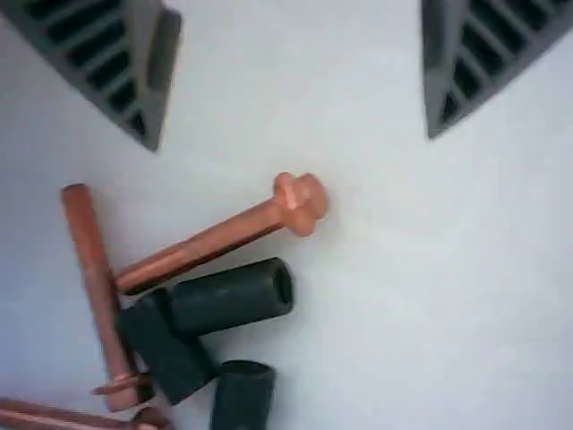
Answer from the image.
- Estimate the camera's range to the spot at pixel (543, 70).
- 29.7 cm
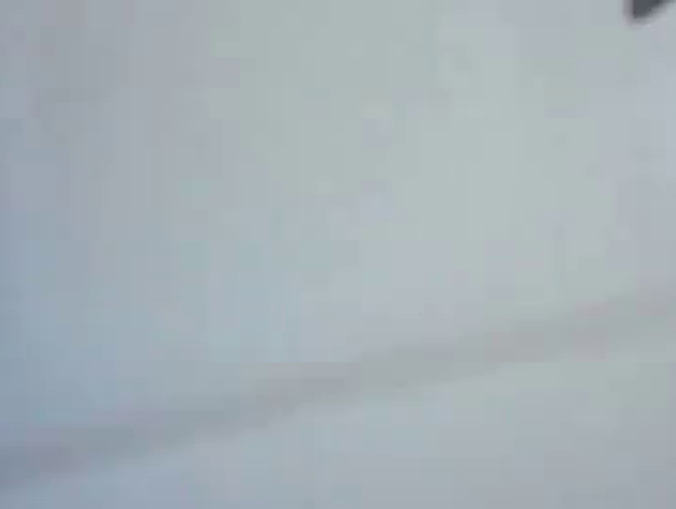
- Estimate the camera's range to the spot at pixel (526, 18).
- 19.5 cm
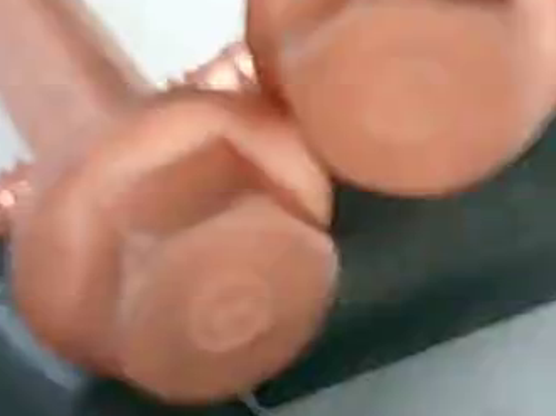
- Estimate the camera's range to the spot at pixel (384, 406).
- 19.6 cm
